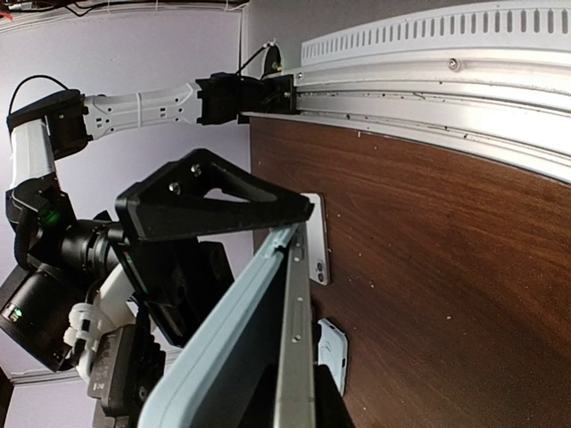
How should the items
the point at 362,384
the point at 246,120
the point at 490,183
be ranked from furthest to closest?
the point at 246,120, the point at 362,384, the point at 490,183

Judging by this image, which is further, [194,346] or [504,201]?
[504,201]

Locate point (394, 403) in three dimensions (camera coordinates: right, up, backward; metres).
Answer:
(0.140, -0.250, -0.350)

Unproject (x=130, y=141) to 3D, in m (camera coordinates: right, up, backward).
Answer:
(-0.393, 0.197, -0.634)

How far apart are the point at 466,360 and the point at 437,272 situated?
96mm

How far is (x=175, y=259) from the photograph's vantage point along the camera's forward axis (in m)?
0.155

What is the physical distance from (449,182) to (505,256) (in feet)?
0.269

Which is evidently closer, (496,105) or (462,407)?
(496,105)

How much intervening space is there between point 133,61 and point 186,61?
0.422 feet

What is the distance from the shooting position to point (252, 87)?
491 mm

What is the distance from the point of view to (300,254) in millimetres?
121

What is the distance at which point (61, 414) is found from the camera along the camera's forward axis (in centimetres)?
59.4

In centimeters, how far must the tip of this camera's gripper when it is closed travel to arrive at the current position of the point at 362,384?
39.8

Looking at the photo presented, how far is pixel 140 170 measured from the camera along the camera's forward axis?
67.1cm

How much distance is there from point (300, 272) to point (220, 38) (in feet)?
2.392

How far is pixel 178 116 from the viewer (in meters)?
0.444

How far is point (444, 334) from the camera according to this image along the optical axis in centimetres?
26.7

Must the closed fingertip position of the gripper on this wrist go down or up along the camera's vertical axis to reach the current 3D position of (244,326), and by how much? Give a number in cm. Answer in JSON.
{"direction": "up", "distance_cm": 2.4}

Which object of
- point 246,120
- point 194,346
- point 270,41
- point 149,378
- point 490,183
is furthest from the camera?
point 246,120

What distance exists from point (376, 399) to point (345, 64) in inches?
18.41

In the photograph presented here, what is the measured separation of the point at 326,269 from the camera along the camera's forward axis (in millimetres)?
458

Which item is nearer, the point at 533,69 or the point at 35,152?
the point at 533,69

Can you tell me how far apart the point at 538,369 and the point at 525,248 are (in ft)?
0.342

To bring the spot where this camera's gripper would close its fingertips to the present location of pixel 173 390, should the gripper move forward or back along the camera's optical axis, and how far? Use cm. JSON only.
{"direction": "back", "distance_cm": 3.8}

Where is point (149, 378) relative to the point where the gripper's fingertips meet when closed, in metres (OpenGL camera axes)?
(-0.072, -0.024, -0.030)

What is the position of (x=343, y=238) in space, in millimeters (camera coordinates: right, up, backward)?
(68, -21, -416)

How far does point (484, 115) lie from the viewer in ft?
0.641
